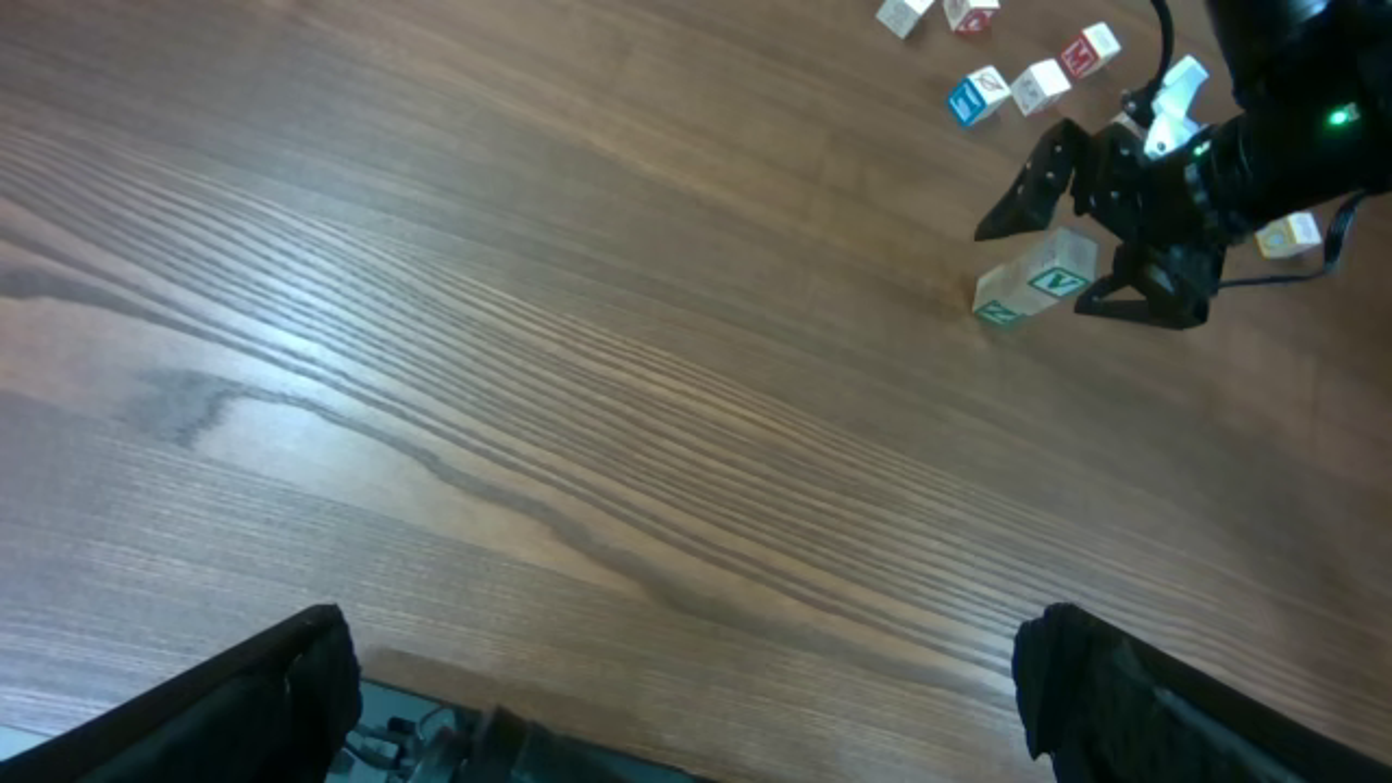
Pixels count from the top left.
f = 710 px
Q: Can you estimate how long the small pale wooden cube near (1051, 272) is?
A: approximately 9.5 centimeters
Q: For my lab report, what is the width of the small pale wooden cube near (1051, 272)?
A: approximately 4.0 centimeters
